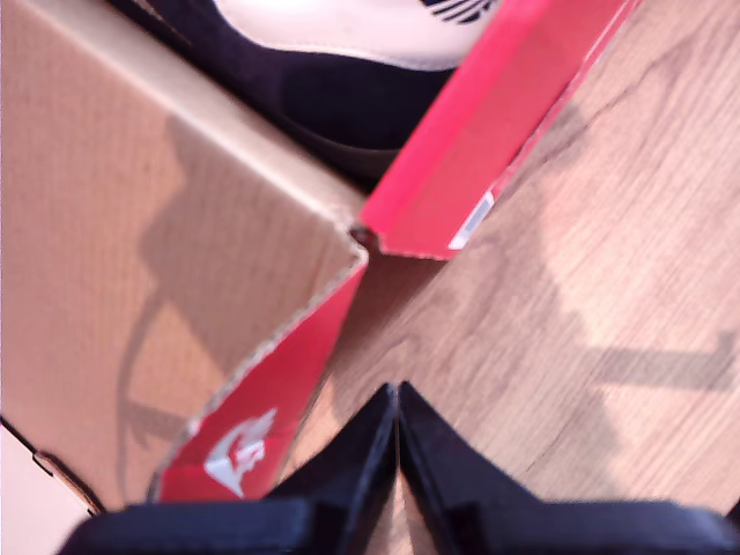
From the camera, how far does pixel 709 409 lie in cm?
17.5

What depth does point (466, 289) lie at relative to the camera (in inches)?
7.69

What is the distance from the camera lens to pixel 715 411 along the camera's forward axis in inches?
6.88

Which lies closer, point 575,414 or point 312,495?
point 312,495

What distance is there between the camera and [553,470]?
0.617 ft

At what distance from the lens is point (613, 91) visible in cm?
18.2

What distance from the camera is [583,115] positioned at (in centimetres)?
18.4

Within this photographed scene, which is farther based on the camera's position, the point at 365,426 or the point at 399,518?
the point at 399,518

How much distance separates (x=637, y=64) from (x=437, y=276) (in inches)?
3.93

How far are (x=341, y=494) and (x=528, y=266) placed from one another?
0.130 m

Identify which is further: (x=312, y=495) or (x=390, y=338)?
(x=390, y=338)

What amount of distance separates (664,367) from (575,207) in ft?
0.204

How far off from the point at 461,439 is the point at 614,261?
0.112 meters

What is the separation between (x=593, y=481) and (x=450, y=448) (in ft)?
0.377

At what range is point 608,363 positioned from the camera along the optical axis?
18.3cm

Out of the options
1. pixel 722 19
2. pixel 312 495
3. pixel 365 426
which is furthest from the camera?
pixel 722 19

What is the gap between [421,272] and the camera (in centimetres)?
20.0

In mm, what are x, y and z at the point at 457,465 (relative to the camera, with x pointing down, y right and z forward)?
(30, 13, 89)

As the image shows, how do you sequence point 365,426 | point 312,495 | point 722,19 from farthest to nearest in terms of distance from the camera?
point 722,19 > point 365,426 > point 312,495

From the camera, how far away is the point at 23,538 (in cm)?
25.2

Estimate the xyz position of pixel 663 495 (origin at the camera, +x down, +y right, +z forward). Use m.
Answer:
(0.071, 0.095, 0.179)

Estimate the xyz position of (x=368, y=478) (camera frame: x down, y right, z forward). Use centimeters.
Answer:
(3.2, -0.2, 8.8)

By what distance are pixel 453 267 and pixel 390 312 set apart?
0.099 feet
